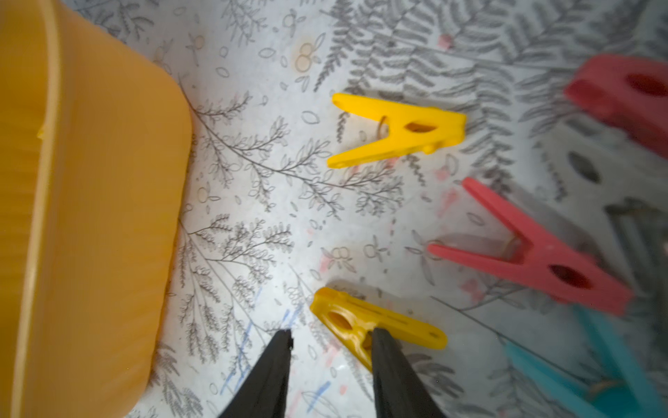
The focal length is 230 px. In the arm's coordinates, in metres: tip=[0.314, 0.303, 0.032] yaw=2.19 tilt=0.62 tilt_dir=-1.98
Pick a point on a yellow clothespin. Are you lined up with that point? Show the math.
Yellow clothespin: at (361, 321)
Where the gripper would land, going straight down: (339, 332)
Offset right in the image ≈ 0.010 m
Offset up in the image ≈ 0.006 m
Image right, in the arm's axes = (cos(yaw), sin(yaw)) = (cos(2.19), sin(2.19)) = (-0.580, 0.814)
Image up, in the arm's axes = (-sin(yaw), cos(yaw)) = (-0.814, -0.580)
Move = offset right × image right + offset up × image up = 0.010 × (-0.580, 0.814) + 0.006 × (-0.814, -0.580) = (-0.011, 0.005) m
Goal = tip + move = (0.314, 0.303) + (-0.011, 0.005) = (0.303, 0.308) m
Distance to move = √((-0.011)² + 0.005²) = 0.012 m
Lined up (within 0.02 m)? 0.012 < 0.02, so yes
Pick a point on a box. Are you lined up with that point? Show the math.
Box: at (90, 217)
Where the gripper would land, going straight down: (339, 332)
Offset right in the image ≈ -0.095 m
Offset up in the image ≈ 0.047 m
Image right, in the arm's axes = (cos(yaw), sin(yaw)) = (cos(2.19), sin(2.19)) = (-0.580, 0.814)
Image up, in the arm's axes = (-sin(yaw), cos(yaw)) = (-0.814, -0.580)
Move = offset right × image right + offset up × image up = -0.095 × (-0.580, 0.814) + 0.047 × (-0.814, -0.580) = (0.017, -0.105) m
Goal = tip + move = (0.314, 0.303) + (0.017, -0.105) = (0.331, 0.198) m
Distance to move = √(0.017² + (-0.105)²) = 0.106 m
Lined up (within 0.02 m)? 0.106 ≥ 0.02, so no
